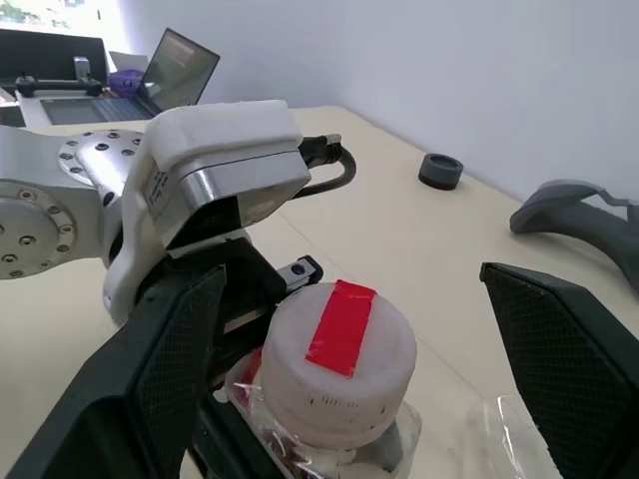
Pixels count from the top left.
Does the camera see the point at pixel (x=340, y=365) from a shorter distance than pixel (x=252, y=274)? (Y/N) Y
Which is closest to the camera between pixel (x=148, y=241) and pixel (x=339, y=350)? Depth-wise, of pixel (x=148, y=241) and pixel (x=339, y=350), the nearer is pixel (x=339, y=350).
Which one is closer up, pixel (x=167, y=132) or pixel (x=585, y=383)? Between pixel (x=167, y=132) and pixel (x=585, y=383), the one that comes first in depth is pixel (x=585, y=383).
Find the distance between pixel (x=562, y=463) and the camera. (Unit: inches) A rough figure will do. Along the camera's viewing axis, pixel (x=562, y=463) is 3 inches out.
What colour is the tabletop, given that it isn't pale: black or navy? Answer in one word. Cream
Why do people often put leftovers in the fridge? The cold slows the growth of bacteria, so the food keeps for longer.
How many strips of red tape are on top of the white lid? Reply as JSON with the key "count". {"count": 1}
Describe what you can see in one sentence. A white and black robot arm is at a pale table near a clear container with a white lid, with laptops and a few dark objects further back and black gripper fingers at the edges of the view.
